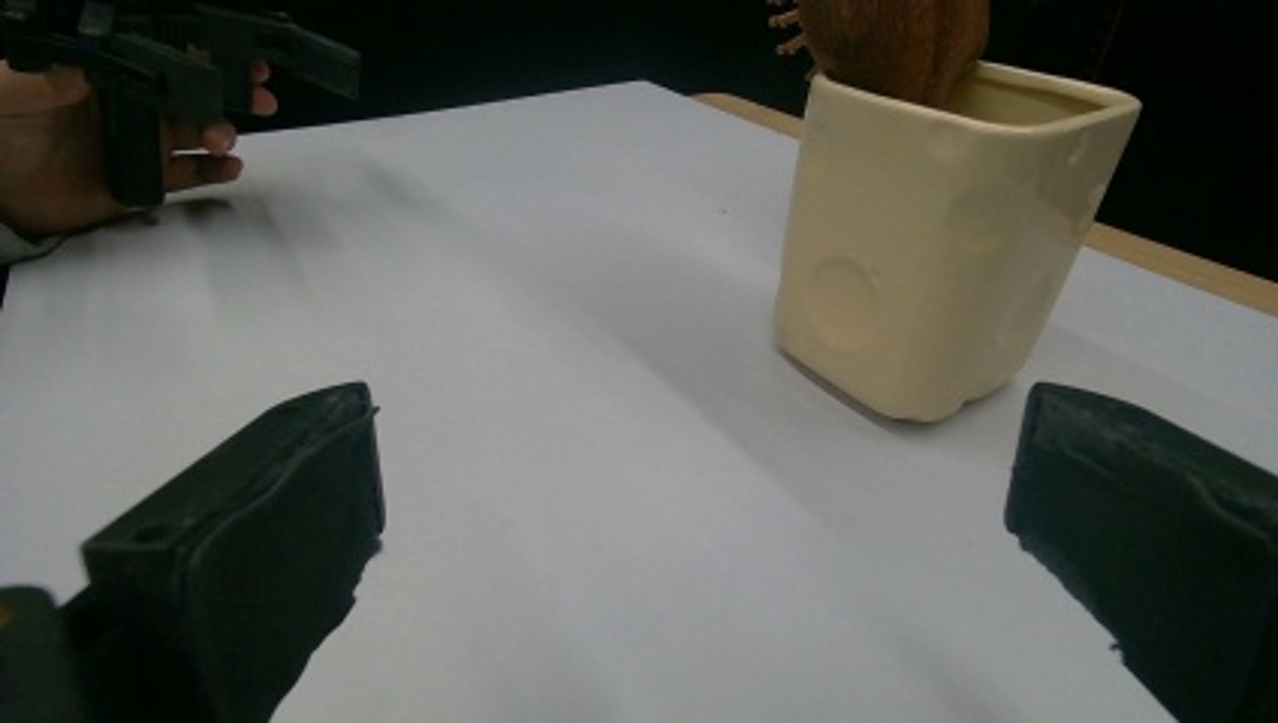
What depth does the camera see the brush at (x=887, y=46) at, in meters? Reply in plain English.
The brush at (x=887, y=46) is at a depth of 0.210 meters.
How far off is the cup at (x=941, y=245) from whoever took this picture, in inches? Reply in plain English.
The cup at (x=941, y=245) appears at a camera distance of 7.6 inches.
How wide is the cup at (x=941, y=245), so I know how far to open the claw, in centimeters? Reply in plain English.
The cup at (x=941, y=245) has a width of 9.7 centimeters.
